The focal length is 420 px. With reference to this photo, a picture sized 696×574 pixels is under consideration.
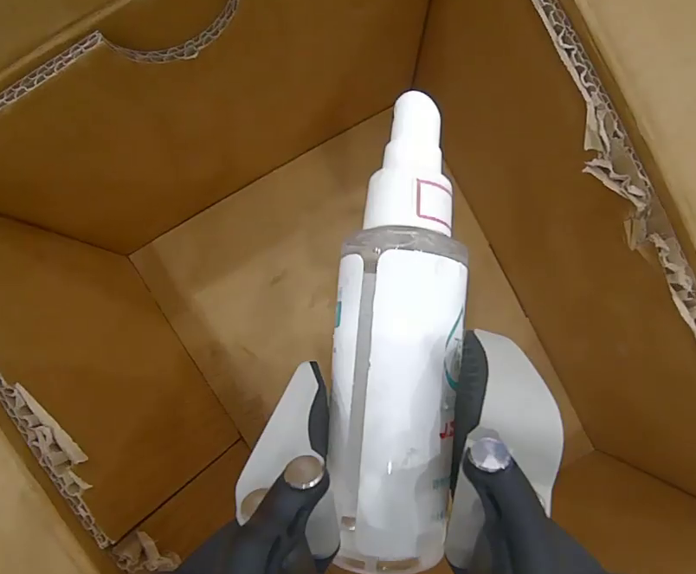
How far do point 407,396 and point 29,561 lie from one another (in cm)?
13.4

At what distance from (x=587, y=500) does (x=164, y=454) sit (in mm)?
246

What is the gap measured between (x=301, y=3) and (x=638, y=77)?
5.13 inches

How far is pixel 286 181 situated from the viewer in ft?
1.003

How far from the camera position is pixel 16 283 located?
182 mm

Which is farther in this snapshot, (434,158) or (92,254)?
(92,254)

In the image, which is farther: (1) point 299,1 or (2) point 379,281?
(1) point 299,1

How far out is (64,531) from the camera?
13.6 cm

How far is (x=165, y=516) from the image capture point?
0.175 meters

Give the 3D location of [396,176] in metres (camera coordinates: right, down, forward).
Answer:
(0.012, -0.028, 0.114)

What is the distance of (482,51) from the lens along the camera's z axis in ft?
0.628

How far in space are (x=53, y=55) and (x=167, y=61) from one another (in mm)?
37

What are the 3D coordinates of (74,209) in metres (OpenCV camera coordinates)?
(-0.134, -0.036, 0.227)

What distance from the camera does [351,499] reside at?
0.097 m

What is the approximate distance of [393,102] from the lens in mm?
302

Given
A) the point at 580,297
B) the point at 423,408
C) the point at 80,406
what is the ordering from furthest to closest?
the point at 580,297
the point at 80,406
the point at 423,408

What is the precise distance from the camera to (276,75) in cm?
21.4

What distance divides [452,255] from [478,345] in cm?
2.4

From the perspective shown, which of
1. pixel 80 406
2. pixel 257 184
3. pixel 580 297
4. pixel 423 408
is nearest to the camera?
pixel 423 408

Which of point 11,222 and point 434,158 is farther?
point 11,222

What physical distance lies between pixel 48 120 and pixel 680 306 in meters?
0.247

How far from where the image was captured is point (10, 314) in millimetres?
168

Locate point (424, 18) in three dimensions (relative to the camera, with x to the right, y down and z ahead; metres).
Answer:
(0.038, -0.136, 0.226)
